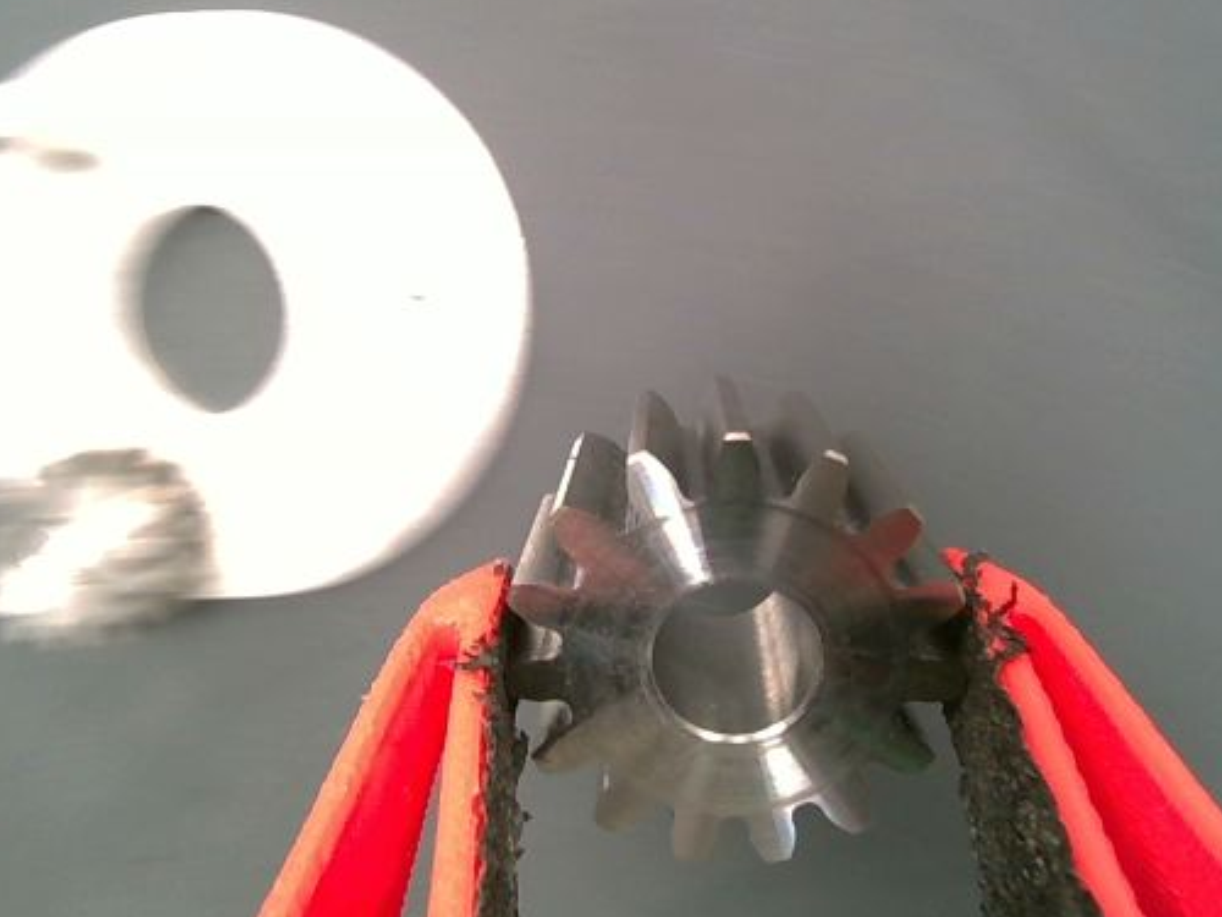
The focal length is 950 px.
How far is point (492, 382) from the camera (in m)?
0.21
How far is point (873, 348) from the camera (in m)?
0.21
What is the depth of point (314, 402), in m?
0.21
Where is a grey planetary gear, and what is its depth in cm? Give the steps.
Position in the image: (719, 627)
Opposite edges: (566, 470), (863, 767)
Span in the image = √((863 − 566)² + (767 − 470)²) = 420 px
Physical span ≈ 3.8 cm
Depth = focal length × physical span ÷ span in the image = 950 × 3.8 ÷ 420 = 8.6 cm
